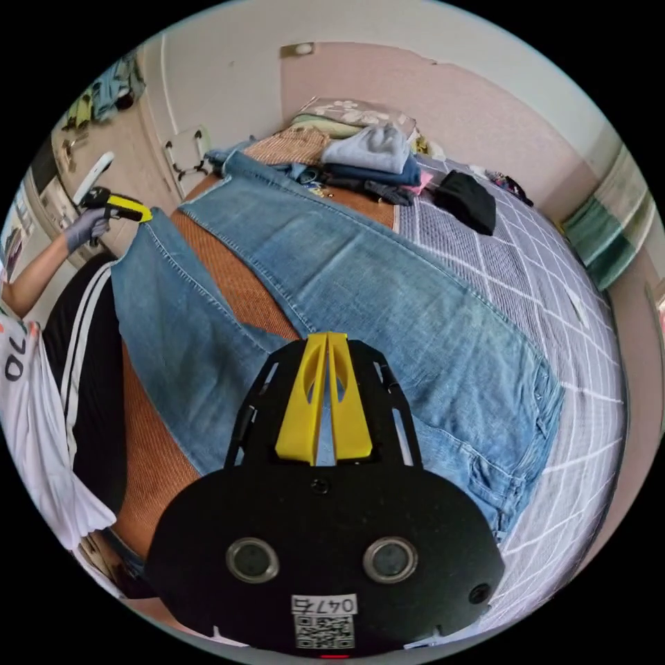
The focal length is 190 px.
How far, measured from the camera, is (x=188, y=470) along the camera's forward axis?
0.230 m

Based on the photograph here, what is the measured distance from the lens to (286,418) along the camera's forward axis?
2.75 inches

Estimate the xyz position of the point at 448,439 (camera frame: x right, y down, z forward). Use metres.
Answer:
(0.175, 0.153, 0.245)

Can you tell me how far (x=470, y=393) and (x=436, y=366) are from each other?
81 mm

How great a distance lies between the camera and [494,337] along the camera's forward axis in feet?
1.043

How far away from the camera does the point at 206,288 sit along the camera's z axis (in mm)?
341

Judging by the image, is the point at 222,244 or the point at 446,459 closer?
the point at 446,459

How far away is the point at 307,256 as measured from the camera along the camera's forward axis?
14.51 inches

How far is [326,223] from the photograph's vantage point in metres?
0.400

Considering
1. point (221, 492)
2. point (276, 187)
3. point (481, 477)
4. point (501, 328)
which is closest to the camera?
point (221, 492)

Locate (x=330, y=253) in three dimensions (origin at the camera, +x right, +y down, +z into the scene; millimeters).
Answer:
(-10, -175, 372)

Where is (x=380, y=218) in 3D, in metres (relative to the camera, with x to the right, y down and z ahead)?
(0.112, -0.296, 0.415)

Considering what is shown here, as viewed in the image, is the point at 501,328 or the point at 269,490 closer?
the point at 269,490

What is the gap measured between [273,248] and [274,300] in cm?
13.0

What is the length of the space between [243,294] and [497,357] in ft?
1.670

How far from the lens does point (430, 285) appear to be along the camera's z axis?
0.352 meters

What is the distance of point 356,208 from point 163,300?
51.3 cm

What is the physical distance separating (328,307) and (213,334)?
0.706ft

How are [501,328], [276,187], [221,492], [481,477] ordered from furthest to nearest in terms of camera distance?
[276,187], [501,328], [481,477], [221,492]

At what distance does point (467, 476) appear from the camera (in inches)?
8.64

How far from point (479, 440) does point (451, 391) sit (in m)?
0.104

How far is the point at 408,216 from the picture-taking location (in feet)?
1.426

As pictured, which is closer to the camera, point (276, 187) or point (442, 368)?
point (442, 368)
